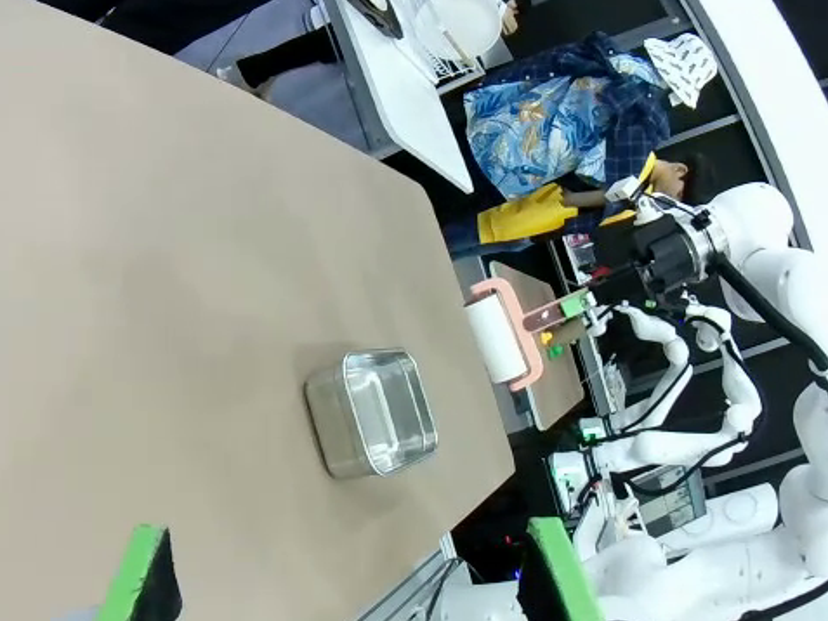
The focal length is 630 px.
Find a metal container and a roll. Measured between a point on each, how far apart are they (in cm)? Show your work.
Metal container: pixel (354, 418), depth ≈ 58.0 cm
Roll: pixel (493, 332), depth ≈ 72.6 cm
Difference across the image ≈ 18.9 cm
Depth difference = 72.6 - 58.0 = 14.6 cm
Straight-line distance = √(difference across the image² + depth difference²) = √(18.9² + 14.6²) = 23.9 cm
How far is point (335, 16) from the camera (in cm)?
124.6
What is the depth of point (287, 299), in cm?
65.2
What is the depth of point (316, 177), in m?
0.811
